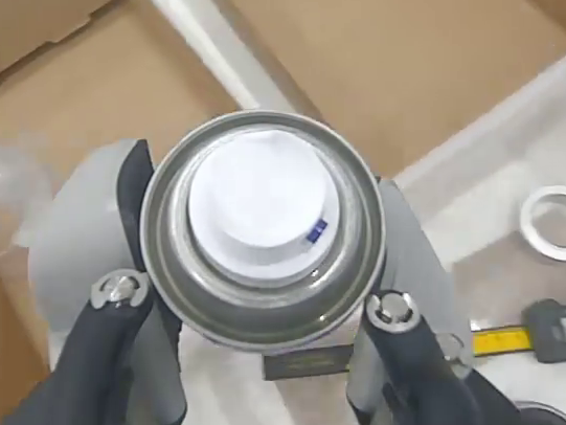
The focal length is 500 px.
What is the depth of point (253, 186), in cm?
9.5
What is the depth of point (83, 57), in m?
0.425
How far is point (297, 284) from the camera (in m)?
0.098
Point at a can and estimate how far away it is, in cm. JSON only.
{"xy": [263, 222], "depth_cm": 9.3}
